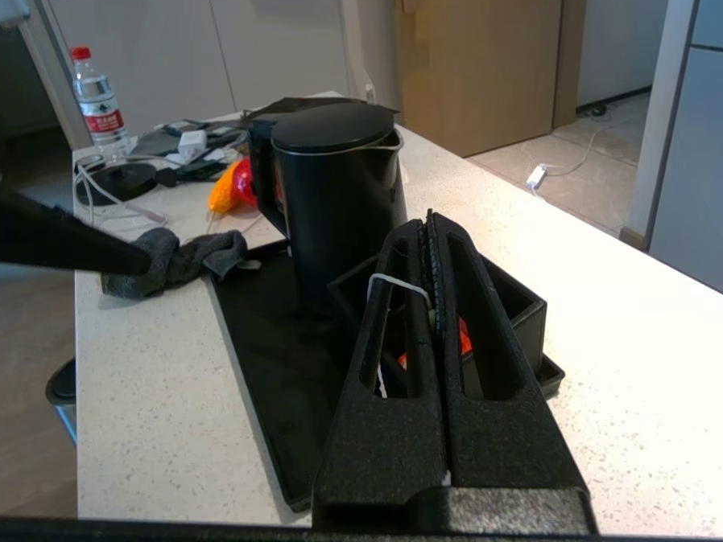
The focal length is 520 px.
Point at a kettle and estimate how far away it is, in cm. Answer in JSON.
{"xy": [322, 149], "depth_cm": 44.9}
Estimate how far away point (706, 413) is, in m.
0.401
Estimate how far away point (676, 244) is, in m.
1.610
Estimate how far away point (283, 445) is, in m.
0.412
